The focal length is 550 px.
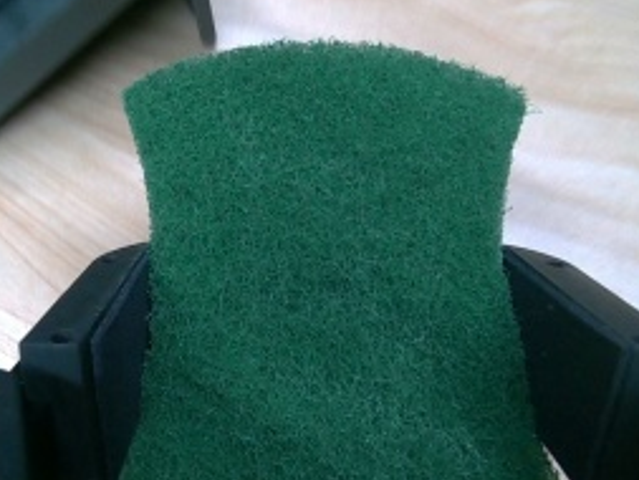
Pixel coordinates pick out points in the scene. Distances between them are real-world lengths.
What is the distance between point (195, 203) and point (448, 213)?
4.0 cm

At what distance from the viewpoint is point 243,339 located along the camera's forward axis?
8.1 cm

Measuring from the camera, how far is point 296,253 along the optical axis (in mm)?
84

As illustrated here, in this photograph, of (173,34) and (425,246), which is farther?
(173,34)

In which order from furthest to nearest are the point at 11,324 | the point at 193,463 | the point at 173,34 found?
the point at 173,34 > the point at 11,324 > the point at 193,463

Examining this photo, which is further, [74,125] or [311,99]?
[74,125]

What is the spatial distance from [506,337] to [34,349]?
0.068 metres

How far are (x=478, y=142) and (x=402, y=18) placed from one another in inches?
3.84

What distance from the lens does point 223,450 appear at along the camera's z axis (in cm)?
7.6

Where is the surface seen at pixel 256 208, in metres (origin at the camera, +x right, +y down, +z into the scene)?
(-0.010, -0.005, 0.086)

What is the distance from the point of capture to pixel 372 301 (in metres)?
0.083

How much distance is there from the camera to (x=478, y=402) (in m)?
0.082

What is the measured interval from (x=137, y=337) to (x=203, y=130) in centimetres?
3.5

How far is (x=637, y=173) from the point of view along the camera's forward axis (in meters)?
0.160

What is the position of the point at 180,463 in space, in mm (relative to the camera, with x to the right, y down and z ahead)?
(-20, 32, 76)

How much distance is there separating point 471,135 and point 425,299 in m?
0.029

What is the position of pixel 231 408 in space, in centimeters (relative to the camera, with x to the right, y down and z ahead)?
(-1.3, 2.4, 7.8)

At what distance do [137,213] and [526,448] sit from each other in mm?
114

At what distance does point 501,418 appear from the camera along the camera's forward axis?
0.269ft

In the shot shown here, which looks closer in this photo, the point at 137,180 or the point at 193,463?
the point at 193,463

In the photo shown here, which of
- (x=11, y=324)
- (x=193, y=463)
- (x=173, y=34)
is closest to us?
(x=193, y=463)

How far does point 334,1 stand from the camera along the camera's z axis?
177mm

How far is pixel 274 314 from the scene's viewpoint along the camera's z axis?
82mm
